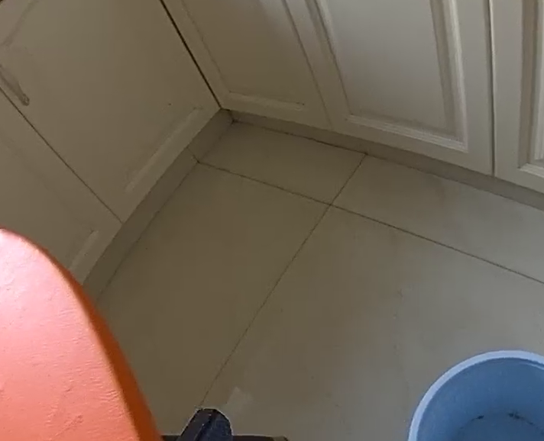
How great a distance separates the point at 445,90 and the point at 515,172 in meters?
0.226

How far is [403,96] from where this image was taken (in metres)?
0.900

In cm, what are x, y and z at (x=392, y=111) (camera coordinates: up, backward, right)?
(23.5, -95.5, 24.3)

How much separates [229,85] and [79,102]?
1.365 ft

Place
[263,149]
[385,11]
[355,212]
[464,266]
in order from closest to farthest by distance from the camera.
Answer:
[385,11]
[464,266]
[355,212]
[263,149]

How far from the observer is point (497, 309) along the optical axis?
2.680ft

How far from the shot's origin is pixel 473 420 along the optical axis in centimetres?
68.3

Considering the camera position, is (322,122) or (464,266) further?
(322,122)

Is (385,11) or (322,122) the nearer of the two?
(385,11)

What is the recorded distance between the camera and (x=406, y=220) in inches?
39.70

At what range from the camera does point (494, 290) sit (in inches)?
33.11

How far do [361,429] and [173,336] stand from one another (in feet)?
1.626

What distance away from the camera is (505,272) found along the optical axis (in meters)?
0.851

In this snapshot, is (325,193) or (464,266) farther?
(325,193)

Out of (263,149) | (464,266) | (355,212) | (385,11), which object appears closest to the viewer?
(385,11)

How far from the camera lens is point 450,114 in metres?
0.854

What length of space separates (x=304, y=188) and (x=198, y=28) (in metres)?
0.493

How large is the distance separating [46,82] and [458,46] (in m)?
0.829

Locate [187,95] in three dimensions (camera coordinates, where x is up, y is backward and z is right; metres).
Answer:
(0.340, -1.253, -0.241)

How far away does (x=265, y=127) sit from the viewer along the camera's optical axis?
137.1 centimetres

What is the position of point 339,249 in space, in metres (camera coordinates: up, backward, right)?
(-0.065, -1.031, 0.148)

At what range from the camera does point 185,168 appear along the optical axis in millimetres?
1346

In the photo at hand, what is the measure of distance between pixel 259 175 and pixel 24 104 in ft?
2.102
